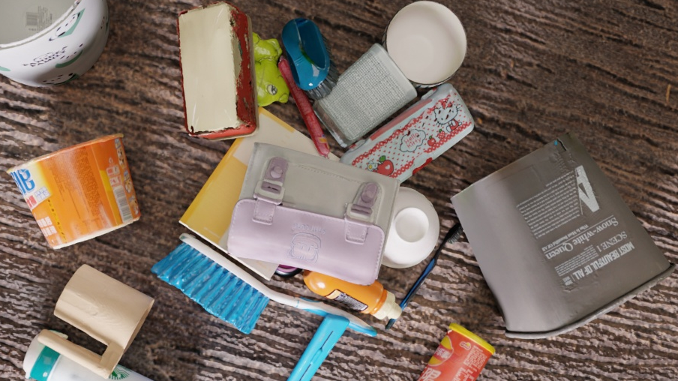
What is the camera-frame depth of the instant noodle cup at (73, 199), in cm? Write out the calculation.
Opposite edges: (28, 207), (130, 173)
Actual size across the line of sight ≈ 13.8 cm
Size in the image = √((130 − 28)² + (207 − 173)²) = 108 px
Focal length ≈ 690 px
Distance from the camera = focal length × actual size ÷ size in the image = 690 × 13.8 ÷ 108 = 88.2 cm
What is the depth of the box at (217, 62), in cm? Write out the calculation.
Opposite edges: (211, 4), (223, 139)
Actual size across the line of sight ≈ 18.1 cm
Size in the image = √((223 − 211)² + (139 − 4)²) = 136 px
Distance from the camera = focal length × actual size ÷ size in the image = 690 × 18.1 ÷ 136 = 91.8 cm
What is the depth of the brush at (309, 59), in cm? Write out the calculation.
Opposite edges: (292, 19), (324, 97)
Actual size across the line of sight ≈ 11.1 cm
Size in the image = √((324 − 292)² + (97 − 19)²) = 84 px
Distance from the camera = focal length × actual size ÷ size in the image = 690 × 11.1 ÷ 84 = 91.2 cm
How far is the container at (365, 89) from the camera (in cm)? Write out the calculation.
Opposite edges: (325, 126), (399, 68)
Actual size across the line of sight ≈ 13.0 cm
Size in the image = √((399 − 325)² + (126 − 68)²) = 94 px
Distance from the camera = focal length × actual size ÷ size in the image = 690 × 13.0 ÷ 94 = 95.4 cm
